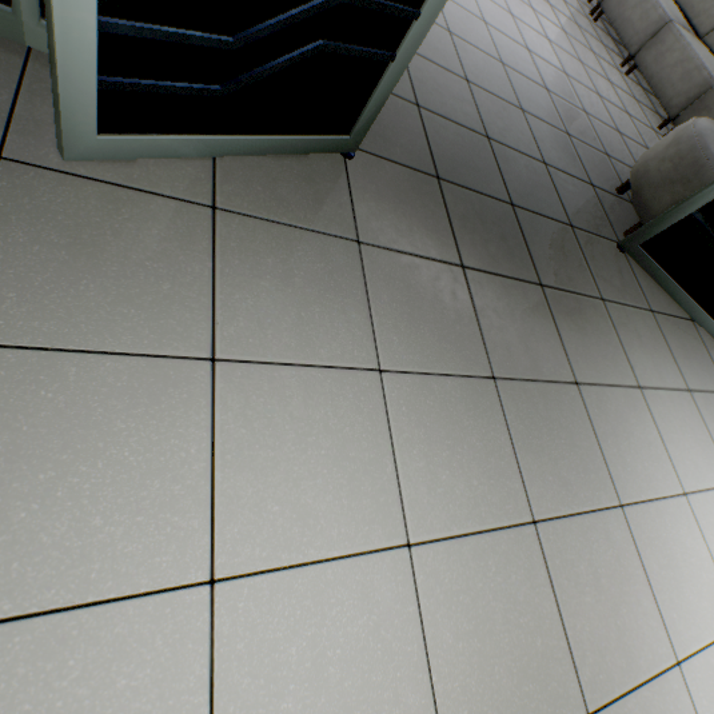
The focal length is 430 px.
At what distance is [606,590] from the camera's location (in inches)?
55.9

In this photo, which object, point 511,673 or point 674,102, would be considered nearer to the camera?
point 511,673

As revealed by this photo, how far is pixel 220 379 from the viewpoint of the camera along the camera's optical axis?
1.09 metres

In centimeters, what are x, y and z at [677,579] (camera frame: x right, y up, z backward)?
(122, -84, -161)

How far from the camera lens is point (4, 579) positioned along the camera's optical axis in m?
0.78

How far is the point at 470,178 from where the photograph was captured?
2.10 m

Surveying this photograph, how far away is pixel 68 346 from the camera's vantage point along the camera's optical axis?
96 cm

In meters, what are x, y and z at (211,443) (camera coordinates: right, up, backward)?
(-0.34, -0.20, -1.02)

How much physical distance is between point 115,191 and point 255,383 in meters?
0.65

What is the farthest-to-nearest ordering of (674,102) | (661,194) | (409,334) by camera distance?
1. (674,102)
2. (661,194)
3. (409,334)

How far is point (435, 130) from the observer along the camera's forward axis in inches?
83.9

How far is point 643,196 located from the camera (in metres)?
2.62

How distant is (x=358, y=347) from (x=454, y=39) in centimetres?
260

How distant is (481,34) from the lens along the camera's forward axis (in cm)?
304

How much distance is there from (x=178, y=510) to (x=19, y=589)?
27 cm

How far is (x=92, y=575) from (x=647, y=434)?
2.12 metres

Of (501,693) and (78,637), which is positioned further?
(501,693)

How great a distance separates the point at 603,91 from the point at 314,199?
4183 millimetres

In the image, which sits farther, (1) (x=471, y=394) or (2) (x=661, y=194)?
(2) (x=661, y=194)

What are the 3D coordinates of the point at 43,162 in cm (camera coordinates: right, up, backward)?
(-80, 50, -110)

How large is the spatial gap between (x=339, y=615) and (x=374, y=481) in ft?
1.05

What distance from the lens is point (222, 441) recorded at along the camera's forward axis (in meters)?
1.04

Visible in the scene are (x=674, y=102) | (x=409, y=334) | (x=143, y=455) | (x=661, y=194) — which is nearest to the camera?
(x=143, y=455)
